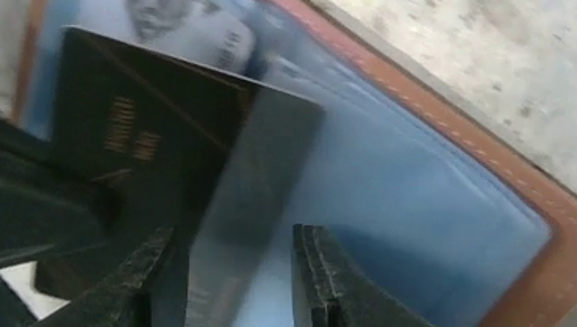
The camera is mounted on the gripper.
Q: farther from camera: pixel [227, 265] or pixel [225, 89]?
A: My answer is pixel [227, 265].
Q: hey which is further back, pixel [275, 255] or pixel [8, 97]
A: Pixel [8, 97] is deeper.
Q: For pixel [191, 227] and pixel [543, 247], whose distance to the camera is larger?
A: Pixel [191, 227] is the more distant one.
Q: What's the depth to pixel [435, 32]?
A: Approximately 13.1 cm.
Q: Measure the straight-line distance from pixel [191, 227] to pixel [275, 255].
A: My estimate is 2.2 cm.
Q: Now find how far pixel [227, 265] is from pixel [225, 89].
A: ~4.8 cm
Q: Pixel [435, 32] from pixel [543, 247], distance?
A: Best guess: 4.6 cm.
